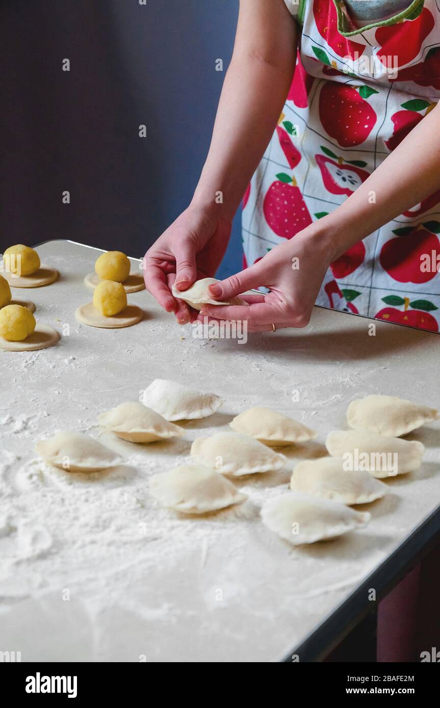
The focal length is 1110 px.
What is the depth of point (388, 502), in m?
0.892
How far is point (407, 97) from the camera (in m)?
1.209
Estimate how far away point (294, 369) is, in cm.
108.7
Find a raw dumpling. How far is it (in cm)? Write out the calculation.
Location: (309, 517)
Edge pixels: (261, 515), (367, 522)
Apparent size = √((367 − 261)² + (522 − 515)²) = 106 px
Physical size ≈ 8.2 cm
Distance = focal length × physical size / apparent size = 1110 × 8.2 / 106 = 85.9 cm
